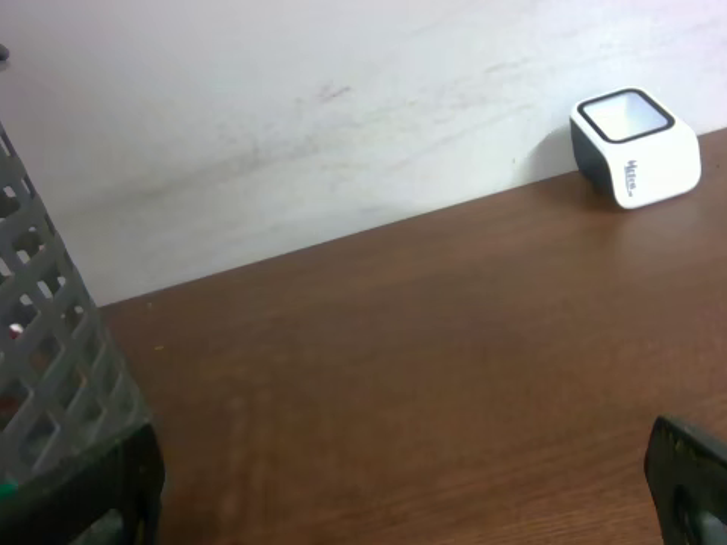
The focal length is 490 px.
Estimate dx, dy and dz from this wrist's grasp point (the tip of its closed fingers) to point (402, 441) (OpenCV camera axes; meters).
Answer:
(0.018, 0.076, 0.224)

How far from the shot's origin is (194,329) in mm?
550

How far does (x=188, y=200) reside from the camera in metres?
0.64

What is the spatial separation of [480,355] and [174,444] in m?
0.25

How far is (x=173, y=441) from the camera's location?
15.56 inches

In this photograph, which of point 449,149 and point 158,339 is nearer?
point 158,339

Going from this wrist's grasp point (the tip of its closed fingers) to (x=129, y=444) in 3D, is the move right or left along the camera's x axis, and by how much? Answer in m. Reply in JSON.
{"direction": "left", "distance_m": 0.048}

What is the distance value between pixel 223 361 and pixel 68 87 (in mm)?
372

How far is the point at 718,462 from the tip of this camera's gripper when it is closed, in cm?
5.3

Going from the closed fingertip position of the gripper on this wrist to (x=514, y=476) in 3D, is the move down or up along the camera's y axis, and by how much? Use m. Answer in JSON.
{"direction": "down", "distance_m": 0.081}

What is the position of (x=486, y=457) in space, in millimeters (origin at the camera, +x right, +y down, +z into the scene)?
(73, 110, 286)

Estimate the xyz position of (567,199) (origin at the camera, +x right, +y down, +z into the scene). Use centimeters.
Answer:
(22.9, -8.3, 53.4)

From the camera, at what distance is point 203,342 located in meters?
0.52

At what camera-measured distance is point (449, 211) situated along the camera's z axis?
23.80 inches

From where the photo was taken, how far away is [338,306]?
1.619 ft

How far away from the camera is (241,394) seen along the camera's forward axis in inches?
16.55

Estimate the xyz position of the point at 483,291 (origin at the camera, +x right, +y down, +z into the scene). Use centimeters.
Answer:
(10.8, 1.7, 43.4)

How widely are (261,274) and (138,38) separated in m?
0.29

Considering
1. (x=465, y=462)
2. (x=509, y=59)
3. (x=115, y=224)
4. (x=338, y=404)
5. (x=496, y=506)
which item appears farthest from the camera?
(x=115, y=224)

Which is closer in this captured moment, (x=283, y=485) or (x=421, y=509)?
(x=421, y=509)

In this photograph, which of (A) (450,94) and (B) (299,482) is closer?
(B) (299,482)

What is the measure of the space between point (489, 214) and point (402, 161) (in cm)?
13.0

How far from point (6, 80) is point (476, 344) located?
59.4cm

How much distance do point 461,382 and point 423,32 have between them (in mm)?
394

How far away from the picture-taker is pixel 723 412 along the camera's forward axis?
258mm

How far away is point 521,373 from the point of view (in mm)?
335

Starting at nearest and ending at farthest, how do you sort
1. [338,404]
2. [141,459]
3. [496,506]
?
[141,459]
[496,506]
[338,404]
